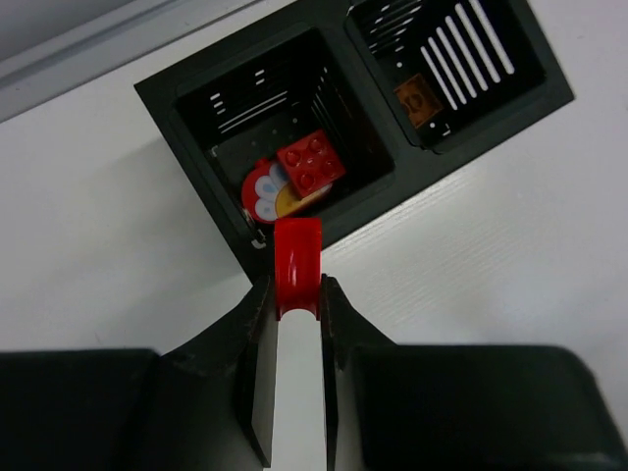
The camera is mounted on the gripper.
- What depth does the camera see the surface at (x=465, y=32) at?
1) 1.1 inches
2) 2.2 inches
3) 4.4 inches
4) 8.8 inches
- 4
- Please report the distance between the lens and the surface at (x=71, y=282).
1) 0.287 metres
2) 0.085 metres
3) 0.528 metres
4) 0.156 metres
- 1
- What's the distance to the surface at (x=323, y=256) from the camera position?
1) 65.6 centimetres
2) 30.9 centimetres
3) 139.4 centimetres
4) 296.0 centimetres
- 2
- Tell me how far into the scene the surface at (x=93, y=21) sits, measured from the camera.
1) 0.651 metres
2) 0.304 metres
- 2
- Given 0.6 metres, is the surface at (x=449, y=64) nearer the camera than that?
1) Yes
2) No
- 1
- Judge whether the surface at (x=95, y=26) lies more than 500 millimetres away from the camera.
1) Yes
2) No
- 2
